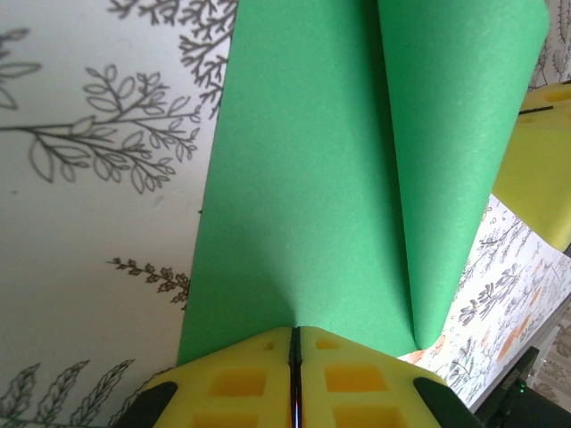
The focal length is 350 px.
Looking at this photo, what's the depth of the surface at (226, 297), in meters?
0.074 meters

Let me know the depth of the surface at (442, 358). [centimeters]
20.2 centimeters

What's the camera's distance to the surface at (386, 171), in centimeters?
9.2 centimeters

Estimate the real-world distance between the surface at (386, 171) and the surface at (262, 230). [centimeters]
3.9 centimeters

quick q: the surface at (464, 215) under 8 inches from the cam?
yes

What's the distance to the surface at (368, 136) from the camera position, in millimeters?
84 millimeters

